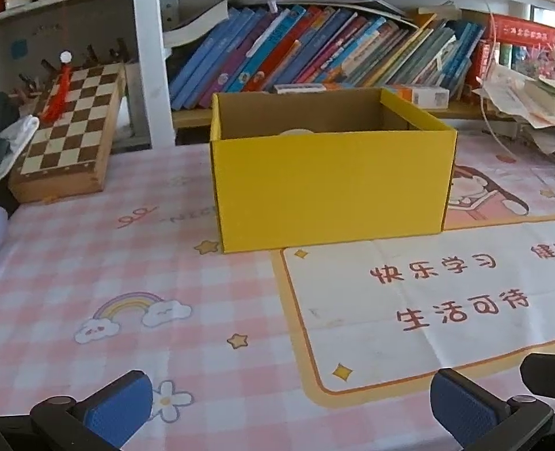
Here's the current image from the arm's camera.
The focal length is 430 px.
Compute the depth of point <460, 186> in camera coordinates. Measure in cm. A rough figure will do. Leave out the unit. 56
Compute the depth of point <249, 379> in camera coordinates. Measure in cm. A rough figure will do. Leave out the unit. 29
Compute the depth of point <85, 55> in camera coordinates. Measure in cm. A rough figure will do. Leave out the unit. 82
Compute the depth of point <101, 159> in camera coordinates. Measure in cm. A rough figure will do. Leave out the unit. 57
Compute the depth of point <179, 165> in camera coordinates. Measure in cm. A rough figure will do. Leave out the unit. 64
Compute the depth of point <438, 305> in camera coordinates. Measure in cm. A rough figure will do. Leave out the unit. 35
